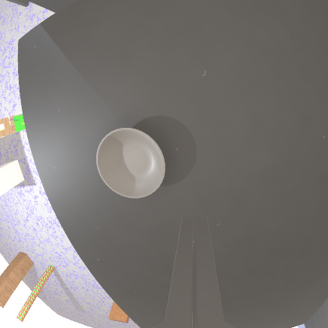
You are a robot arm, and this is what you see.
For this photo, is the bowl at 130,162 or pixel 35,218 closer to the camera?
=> The bowl at 130,162
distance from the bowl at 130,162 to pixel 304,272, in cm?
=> Roughly 61.3cm
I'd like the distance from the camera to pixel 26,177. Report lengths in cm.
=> Roughly 146.5cm
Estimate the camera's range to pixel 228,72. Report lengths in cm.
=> Roughly 24.8cm
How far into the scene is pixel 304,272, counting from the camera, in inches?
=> Roughly 14.6in
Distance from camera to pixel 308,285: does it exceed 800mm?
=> No
